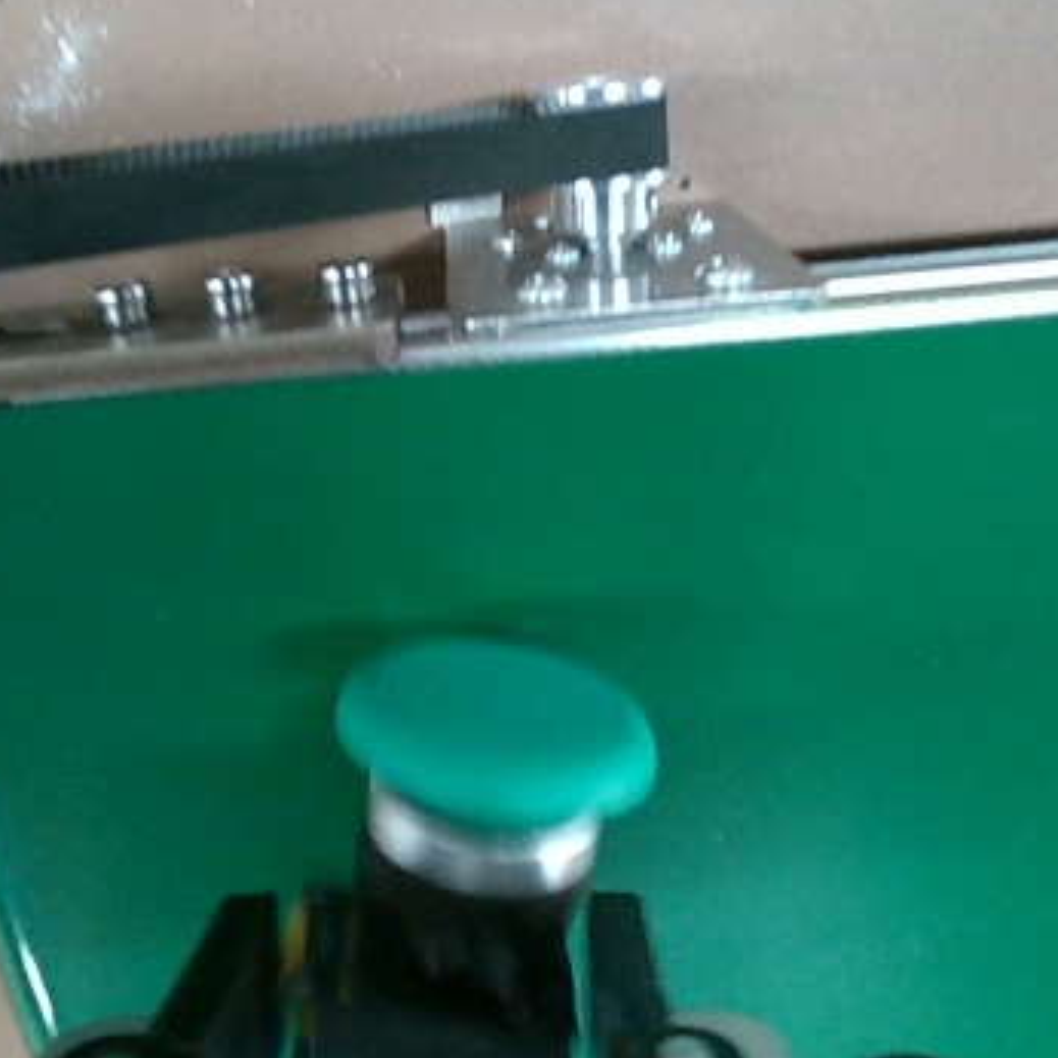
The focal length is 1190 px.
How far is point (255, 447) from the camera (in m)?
0.153
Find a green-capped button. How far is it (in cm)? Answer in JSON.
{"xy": [509, 741], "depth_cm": 14.8}
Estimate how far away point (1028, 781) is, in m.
0.181
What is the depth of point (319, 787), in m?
0.176
